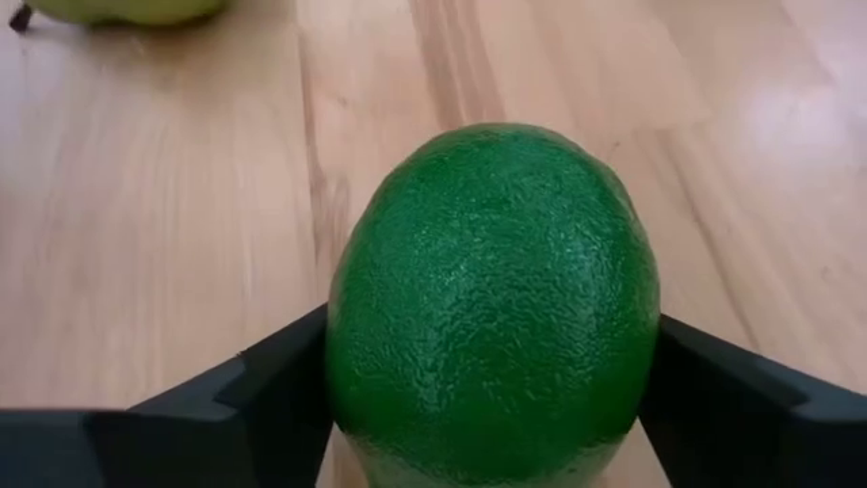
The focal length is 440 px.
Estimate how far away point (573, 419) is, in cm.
7.1
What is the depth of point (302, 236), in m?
0.142
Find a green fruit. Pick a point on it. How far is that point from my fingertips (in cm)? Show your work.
Where the fingertips would meet: pixel (477, 325), depth ≈ 11.0 cm
Green fruit: pixel (495, 302), depth ≈ 7.1 cm
Forward = object depth − fingertip depth = 7.1 − 11.0 = -3.9 cm
Right of the fingertips ≈ -0.1 cm
Down from the fingertips ≈ -1.0 cm
Straight-line distance = √(forward² + right² + down²) = √((-3.9)² + (-0.1)² + (-1.0)²) = 4.0 cm
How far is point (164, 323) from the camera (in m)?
0.134
